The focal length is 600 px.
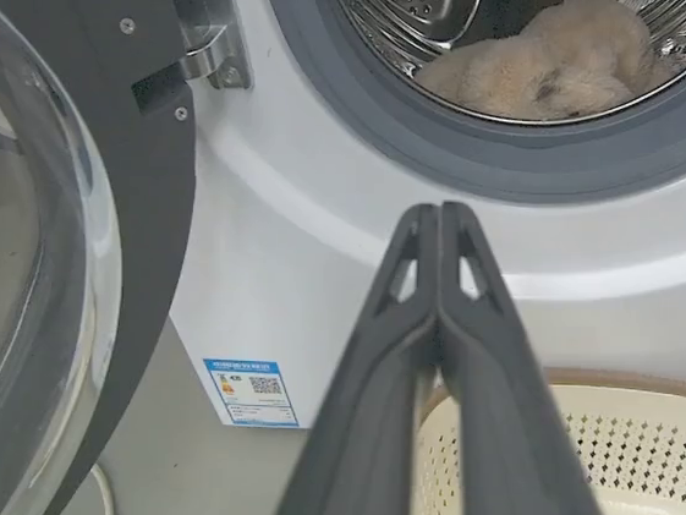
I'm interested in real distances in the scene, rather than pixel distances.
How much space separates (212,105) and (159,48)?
86 millimetres

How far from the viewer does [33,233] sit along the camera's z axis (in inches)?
11.91

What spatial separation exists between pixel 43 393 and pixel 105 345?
38mm

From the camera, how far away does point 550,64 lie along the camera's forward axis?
1.527ft

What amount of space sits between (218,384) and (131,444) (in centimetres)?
15.8

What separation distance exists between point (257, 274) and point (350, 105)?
16.4 centimetres

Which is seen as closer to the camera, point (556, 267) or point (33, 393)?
point (33, 393)

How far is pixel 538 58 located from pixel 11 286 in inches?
15.77

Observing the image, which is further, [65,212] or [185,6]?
[185,6]

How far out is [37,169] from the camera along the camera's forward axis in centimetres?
26.4

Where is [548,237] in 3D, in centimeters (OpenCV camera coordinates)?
(15.0, -1.3, 42.5)

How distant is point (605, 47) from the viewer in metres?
0.485

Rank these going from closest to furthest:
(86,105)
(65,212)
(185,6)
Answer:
(65,212)
(86,105)
(185,6)

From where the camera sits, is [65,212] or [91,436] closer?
[65,212]

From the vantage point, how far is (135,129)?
1.063 ft

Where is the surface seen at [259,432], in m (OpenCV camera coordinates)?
(-0.084, 0.182, 0.679)

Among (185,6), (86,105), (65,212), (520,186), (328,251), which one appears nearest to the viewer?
(65,212)

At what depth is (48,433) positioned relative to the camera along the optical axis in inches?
10.28

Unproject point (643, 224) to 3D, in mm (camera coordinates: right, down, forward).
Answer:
(214, -21, 398)

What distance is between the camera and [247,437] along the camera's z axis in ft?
2.227

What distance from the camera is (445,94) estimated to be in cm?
53.3

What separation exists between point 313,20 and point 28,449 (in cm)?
25.1

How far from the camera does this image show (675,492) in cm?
51.8
